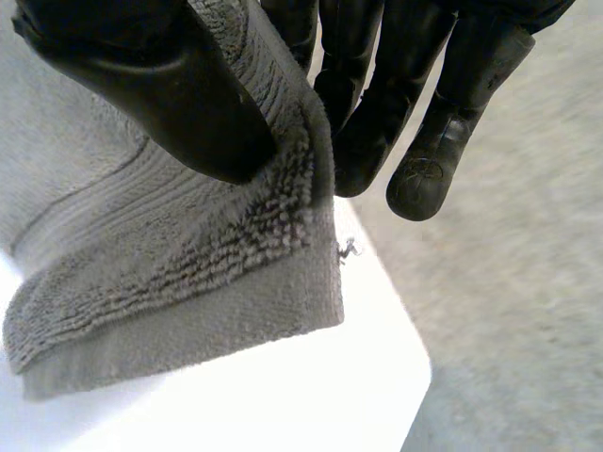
From where this photo was taken, how far away is the spot at pixel (576, 202)?

53 cm

How far into the scene is the spot at pixel (330, 336), counting from the camera?

53 cm

Quick one: depth of the spot at pixel (533, 205)?

56 cm

How far from the camera would you say the spot at pixel (421, 387) is?

66 cm

What's the z-distance of the table at (404, 377) from the camera?

63 cm

how far is the table at (404, 377) from the spot at pixel (498, 236) in real life

28 cm

